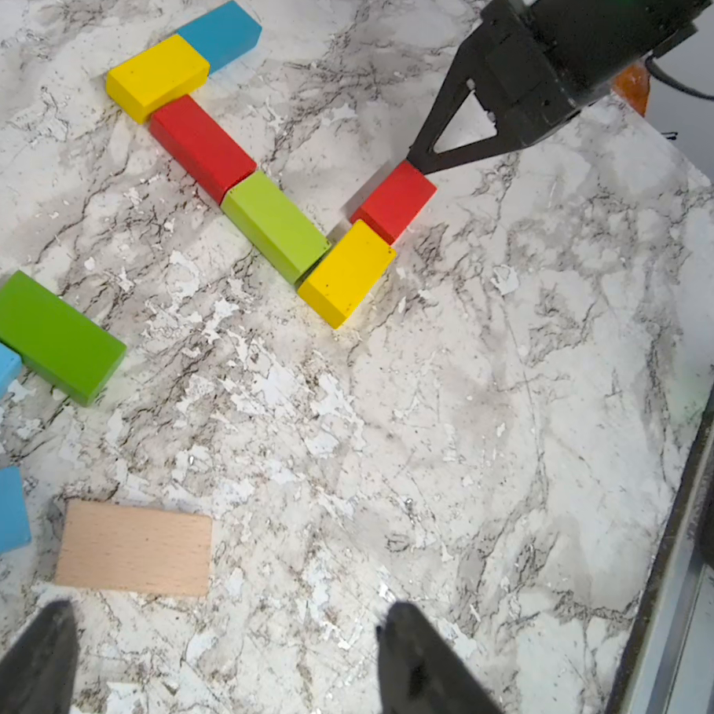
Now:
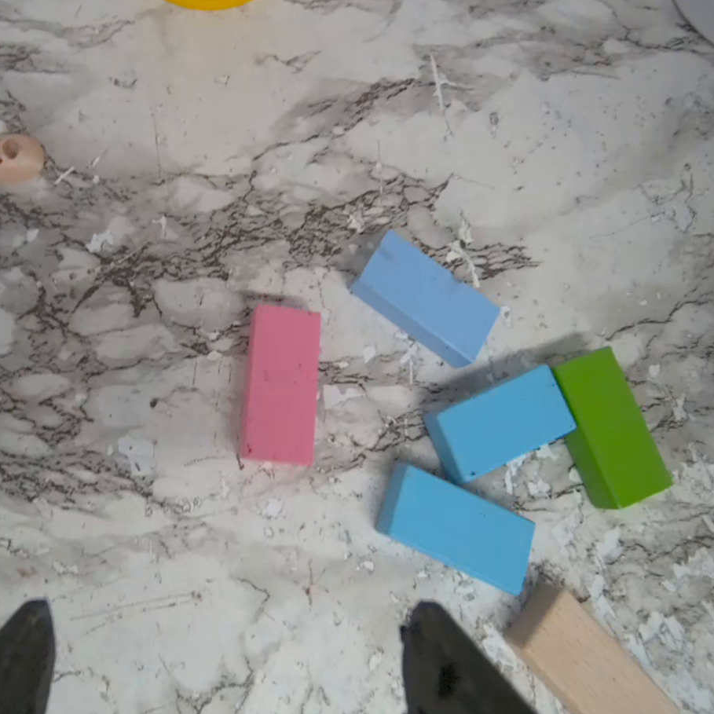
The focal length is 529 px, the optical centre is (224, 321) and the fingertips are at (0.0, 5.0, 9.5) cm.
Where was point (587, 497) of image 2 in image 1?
[77, 404]
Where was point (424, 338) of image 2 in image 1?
out of view
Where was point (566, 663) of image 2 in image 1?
[101, 560]
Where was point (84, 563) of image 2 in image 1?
out of view
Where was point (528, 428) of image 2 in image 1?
out of view
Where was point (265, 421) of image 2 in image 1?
out of view
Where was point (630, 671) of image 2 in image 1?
[159, 521]
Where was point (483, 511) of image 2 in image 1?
out of view
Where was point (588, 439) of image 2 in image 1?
[36, 360]
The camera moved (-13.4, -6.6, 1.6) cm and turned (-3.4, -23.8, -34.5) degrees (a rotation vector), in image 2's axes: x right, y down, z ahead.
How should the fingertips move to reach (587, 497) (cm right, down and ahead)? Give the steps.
Match in image 1: (77, 404)
Lens distortion: small
Without the rotation = (77, 404) rotated by (3.4, 23.8, 34.5) degrees = (277, 341)
Shift in x = 277 - 587 = -310 px
Pixels from centre = 277 - 224 = 53 px
Depth = (focal length * move right - pixels from centre * move ahead) / shift = (529 * (-13.4) - 53 * 1.6) / (-310) = (-7088.6 - 84.8) / (-310) = -7173.4 / (-310) = 23.1 cm
Right of the camera ~ 15.9 cm
Down from the camera ~ 7.2 cm
Offset = (right, down, depth) - fingertips = (15.9, 7.2, 23.1) - (0.0, 5.0, 9.5) = (15.9, 2.2, 13.6) cm
Between the fingers? no
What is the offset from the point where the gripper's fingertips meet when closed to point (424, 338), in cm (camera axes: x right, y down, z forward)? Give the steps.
Match in image 1: out of view, so can't triangulate
Estimated depth ~ 23.6 cm
Right of the camera = (x - centre x) * depth / focal length = (424 - 224) * 23.6 / 529 = 8.9 cm
Down from the camera = (y - centre y) * depth / focal length = (338 - 321) * 23.6 / 529 = 0.8 cm
Offset = (right, down, depth) - fingertips = (8.9, 0.8, 23.6) - (0.0, 5.0, 9.5) = (8.9, -4.2, 14.1) cm
Between the fingers? no
